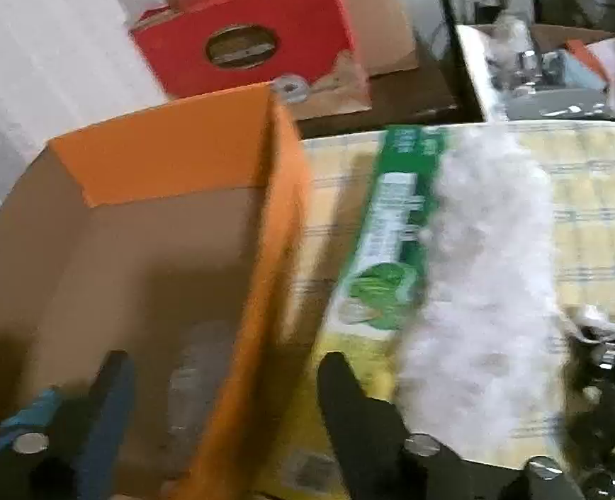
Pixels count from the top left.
point column 309, row 491 range from camera ... 16.0 centimeters.
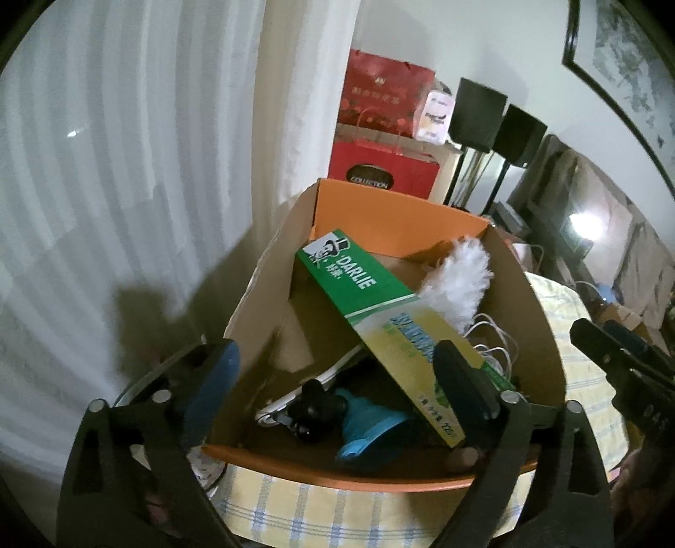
point column 261, row 424 range from camera ... 16.7 centimeters.
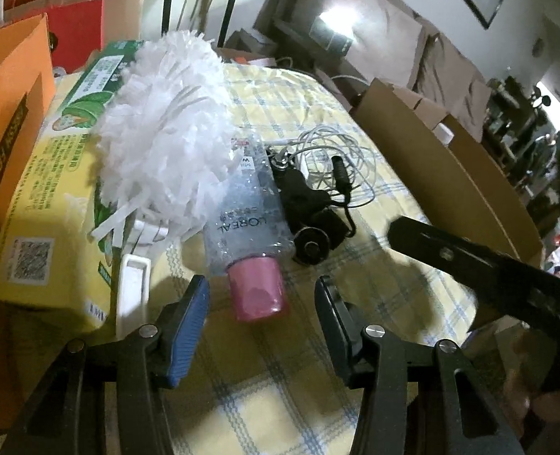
point column 239, row 154 range from camera ... 13.7 centimeters.
